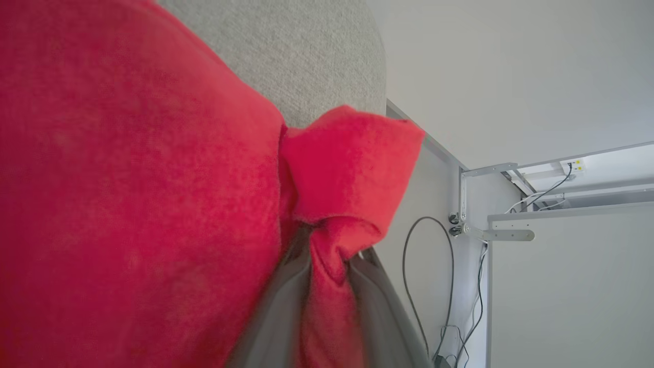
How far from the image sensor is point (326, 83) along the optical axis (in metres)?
0.185

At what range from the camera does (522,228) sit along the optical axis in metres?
1.012

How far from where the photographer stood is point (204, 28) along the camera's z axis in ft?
0.427

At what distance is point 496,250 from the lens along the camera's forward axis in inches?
41.52

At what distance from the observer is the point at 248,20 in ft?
0.500

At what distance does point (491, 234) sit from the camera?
1058mm

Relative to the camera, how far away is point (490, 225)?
3.630ft

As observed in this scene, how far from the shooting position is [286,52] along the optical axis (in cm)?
17.0

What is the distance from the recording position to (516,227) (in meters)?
1.031
